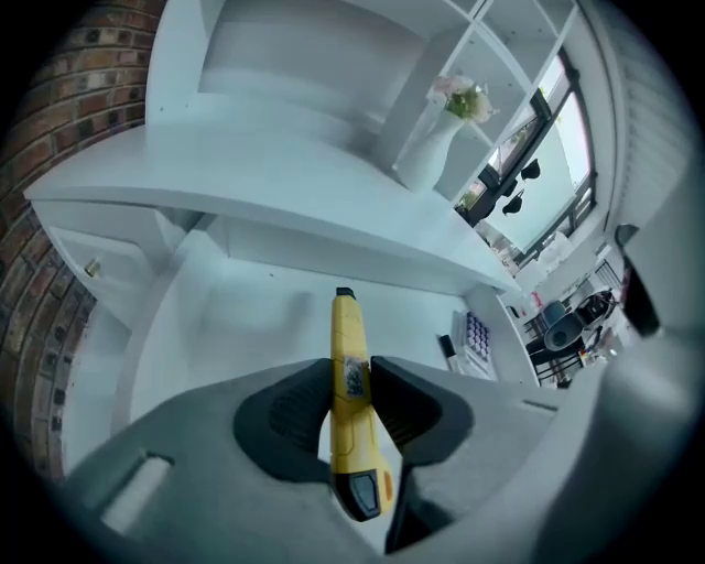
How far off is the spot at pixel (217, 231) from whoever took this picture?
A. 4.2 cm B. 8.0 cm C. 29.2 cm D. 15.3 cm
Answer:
D
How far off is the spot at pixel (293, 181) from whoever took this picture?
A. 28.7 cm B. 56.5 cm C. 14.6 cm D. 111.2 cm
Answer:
C
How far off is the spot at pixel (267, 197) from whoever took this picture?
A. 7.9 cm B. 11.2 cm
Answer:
B
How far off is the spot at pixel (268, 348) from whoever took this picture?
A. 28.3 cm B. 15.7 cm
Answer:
B
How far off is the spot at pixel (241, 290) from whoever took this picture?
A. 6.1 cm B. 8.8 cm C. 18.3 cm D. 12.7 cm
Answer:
C
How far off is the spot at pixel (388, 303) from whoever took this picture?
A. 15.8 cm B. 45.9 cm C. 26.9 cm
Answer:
C
